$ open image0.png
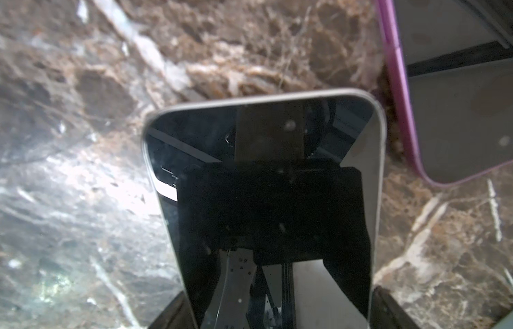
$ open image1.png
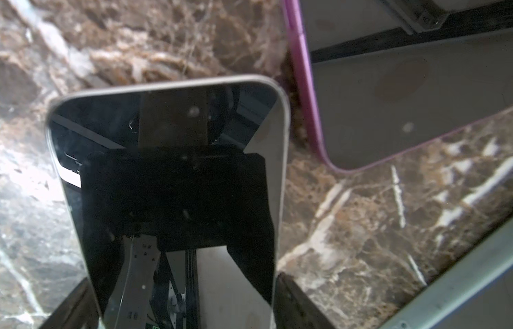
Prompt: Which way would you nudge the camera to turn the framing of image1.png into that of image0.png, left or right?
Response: left

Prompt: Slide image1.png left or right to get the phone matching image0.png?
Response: right

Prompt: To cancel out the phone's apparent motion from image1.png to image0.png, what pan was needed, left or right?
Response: right

